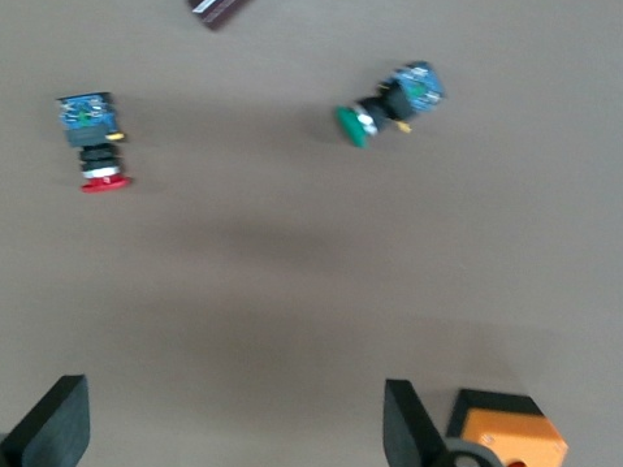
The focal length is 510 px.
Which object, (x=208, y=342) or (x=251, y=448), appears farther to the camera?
(x=251, y=448)

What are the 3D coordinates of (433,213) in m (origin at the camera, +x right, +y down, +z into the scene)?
(0.107, -0.018, 0.452)

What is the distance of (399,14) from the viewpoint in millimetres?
391

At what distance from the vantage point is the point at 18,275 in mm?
446

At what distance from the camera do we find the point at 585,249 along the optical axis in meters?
0.475

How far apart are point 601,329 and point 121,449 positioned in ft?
1.622

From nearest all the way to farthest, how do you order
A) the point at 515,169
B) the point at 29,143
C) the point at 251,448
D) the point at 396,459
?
the point at 396,459, the point at 29,143, the point at 515,169, the point at 251,448

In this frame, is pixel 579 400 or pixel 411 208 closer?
pixel 411 208

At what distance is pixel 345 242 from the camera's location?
1.497 ft

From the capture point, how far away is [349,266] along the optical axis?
0.464 meters

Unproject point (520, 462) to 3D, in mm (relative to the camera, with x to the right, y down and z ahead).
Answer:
(192, 210, 487)

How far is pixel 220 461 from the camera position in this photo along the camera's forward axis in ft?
1.754

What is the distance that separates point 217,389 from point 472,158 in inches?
12.80

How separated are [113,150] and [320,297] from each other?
225 mm

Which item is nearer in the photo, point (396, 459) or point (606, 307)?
point (396, 459)

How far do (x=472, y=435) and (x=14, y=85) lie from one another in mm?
505

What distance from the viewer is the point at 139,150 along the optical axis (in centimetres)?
41.4

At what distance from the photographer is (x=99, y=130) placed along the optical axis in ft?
1.249

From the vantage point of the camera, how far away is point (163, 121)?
0.407 meters

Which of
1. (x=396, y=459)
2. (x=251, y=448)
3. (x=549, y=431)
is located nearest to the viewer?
(x=396, y=459)

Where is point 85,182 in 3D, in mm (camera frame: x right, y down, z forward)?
(-196, -44, 421)

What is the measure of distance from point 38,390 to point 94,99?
305mm

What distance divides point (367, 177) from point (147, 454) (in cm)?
36.7
